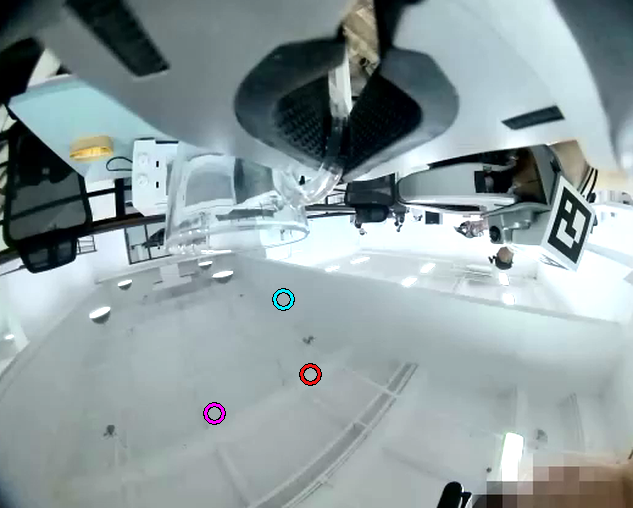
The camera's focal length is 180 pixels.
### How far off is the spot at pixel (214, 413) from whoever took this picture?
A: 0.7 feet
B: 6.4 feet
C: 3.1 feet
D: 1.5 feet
B

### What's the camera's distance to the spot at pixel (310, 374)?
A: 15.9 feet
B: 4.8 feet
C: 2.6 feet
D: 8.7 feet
D

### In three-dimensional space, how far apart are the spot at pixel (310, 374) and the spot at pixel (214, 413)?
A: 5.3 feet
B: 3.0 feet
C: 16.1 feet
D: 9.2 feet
A

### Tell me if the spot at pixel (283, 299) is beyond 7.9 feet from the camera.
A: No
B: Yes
B

